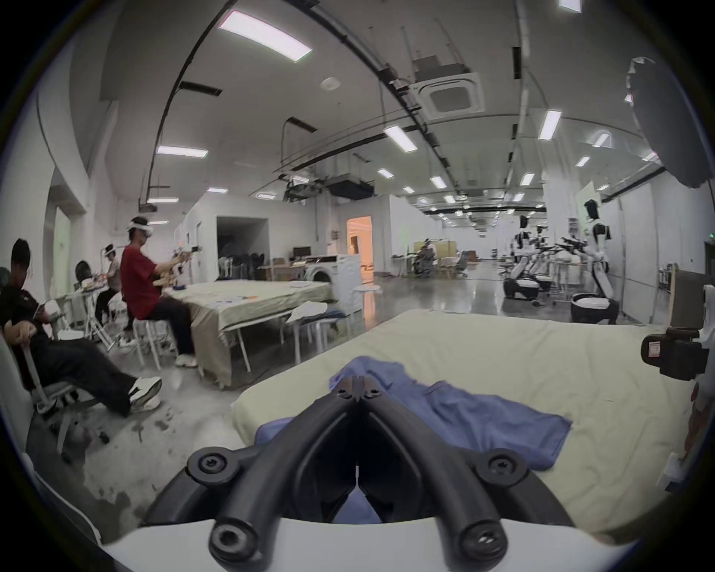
the spot at (257, 253) to the spot at (256, 116) dist (m):
4.65
the spot at (349, 355) to the spot at (273, 372) dist (m):
0.98
the spot at (242, 202) to the spot at (273, 254) dist (m):
2.08
the spot at (273, 372) depth value (m):
1.40
distance camera to the spot at (242, 202) (m):
5.95
distance camera to the spot at (257, 253) (m):
7.04
depth to the spot at (273, 254) (m):
6.90
